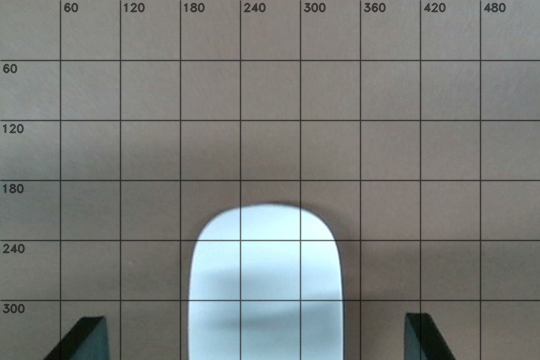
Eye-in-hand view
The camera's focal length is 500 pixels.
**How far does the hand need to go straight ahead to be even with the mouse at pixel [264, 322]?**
3.3 cm

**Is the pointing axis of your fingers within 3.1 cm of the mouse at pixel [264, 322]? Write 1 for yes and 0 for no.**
1

